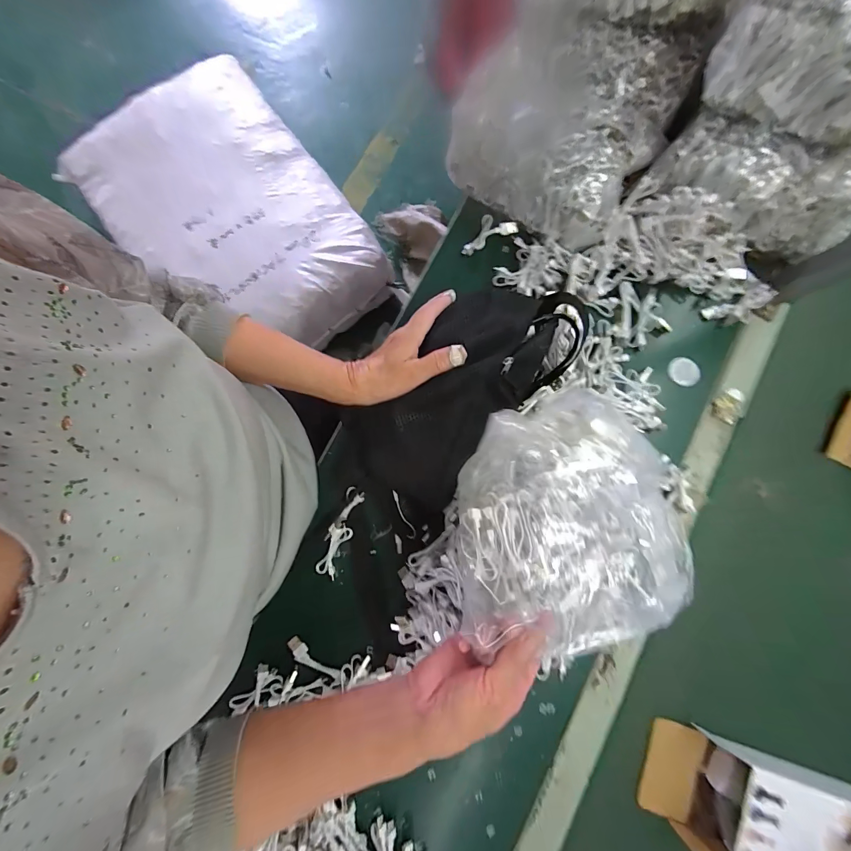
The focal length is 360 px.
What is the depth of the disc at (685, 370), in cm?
45.8
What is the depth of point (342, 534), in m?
0.428
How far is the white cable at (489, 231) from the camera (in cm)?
48.2
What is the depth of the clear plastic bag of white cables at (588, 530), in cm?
39.5
